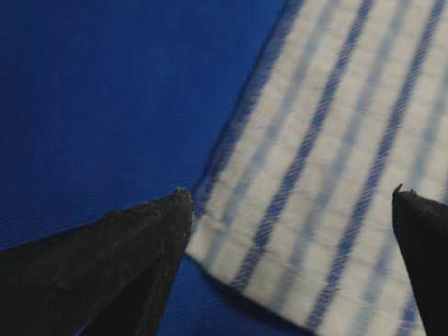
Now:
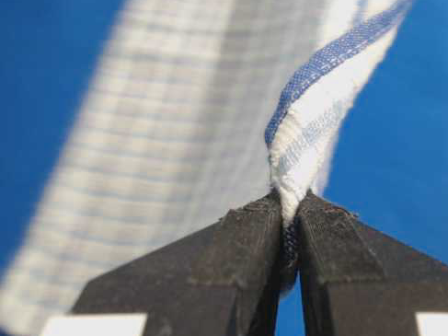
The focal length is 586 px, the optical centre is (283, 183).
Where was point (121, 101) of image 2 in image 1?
out of view
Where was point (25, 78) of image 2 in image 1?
out of view
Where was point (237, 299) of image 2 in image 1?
on the gripper
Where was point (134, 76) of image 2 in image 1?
out of view
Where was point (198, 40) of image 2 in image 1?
out of view
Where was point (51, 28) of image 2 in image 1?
out of view
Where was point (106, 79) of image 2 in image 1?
out of view
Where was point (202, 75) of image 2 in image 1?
out of view
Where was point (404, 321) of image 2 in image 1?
on the gripper
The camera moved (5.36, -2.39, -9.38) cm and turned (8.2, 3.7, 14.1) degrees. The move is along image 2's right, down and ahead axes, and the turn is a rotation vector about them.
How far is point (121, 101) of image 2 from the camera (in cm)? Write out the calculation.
In image 1: out of view, so can't triangulate
Depth by eye ≈ 36.5 cm
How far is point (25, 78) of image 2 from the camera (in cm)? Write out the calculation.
In image 1: out of view, so can't triangulate
Depth by eye ≈ 38.5 cm
